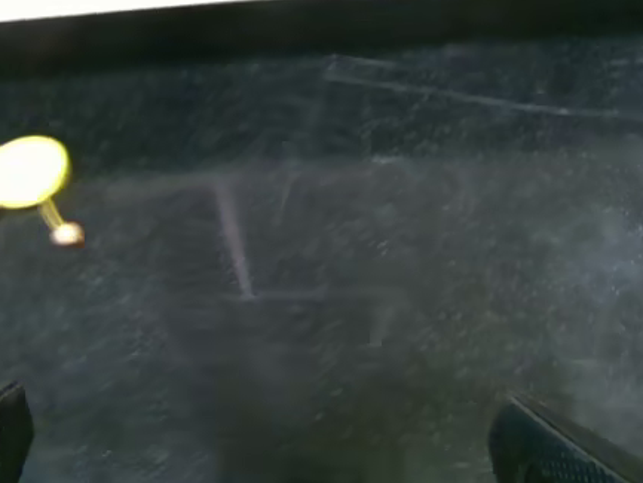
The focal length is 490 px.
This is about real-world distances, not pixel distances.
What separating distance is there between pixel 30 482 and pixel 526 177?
30.5cm

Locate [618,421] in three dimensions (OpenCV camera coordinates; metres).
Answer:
(0.133, 0.082, 0.237)

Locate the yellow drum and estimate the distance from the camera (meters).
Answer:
(11,176), 0.270 meters

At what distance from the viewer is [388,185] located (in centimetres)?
29.2

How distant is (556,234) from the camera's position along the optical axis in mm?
281

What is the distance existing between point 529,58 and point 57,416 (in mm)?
355

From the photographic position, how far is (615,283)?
270 millimetres

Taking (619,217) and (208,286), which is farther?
(619,217)

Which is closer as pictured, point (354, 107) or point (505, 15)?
point (354, 107)

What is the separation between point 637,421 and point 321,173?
0.196 meters

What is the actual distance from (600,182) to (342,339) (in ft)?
0.580

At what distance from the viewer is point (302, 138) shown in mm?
304

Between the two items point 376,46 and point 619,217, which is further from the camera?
point 376,46

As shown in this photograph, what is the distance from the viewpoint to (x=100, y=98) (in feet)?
1.030

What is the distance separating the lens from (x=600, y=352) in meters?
0.252

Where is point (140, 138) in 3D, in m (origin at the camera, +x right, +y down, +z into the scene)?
(-0.116, -0.066, 0.301)

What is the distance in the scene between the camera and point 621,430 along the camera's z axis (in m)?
0.235

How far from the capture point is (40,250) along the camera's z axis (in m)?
0.261
